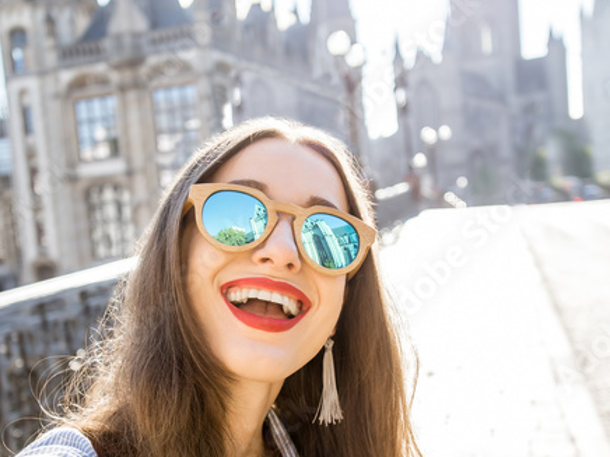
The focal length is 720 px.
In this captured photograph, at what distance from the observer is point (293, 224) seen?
1.53 metres

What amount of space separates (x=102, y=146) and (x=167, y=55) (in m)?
5.42

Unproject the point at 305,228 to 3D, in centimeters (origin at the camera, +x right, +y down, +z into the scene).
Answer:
(0, 0, 153)

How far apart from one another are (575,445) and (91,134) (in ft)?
107

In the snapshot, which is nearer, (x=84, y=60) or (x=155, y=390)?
(x=155, y=390)

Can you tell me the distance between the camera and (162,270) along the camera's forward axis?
61.1 inches

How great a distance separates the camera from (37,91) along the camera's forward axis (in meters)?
35.3

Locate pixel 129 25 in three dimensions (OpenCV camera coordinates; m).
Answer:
(-7.80, -8.87, 32.80)

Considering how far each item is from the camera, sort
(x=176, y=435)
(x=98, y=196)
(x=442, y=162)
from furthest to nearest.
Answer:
(x=442, y=162), (x=98, y=196), (x=176, y=435)

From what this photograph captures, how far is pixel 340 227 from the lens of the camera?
1603 mm

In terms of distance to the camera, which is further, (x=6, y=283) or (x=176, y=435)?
(x=6, y=283)

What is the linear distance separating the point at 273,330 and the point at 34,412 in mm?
4591

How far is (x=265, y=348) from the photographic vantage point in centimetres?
142

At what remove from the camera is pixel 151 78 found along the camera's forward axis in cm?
3297

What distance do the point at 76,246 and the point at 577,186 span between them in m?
35.5

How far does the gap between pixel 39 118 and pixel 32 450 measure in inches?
1447

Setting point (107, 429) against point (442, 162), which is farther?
point (442, 162)

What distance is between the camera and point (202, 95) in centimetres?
3202

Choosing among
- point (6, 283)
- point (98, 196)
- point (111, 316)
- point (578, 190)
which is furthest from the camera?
point (578, 190)

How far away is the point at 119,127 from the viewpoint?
111 feet

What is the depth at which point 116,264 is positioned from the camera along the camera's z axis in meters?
4.95

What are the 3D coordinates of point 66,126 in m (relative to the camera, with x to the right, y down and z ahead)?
(-11.46, -4.80, 35.07)

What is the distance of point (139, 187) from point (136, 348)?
107ft
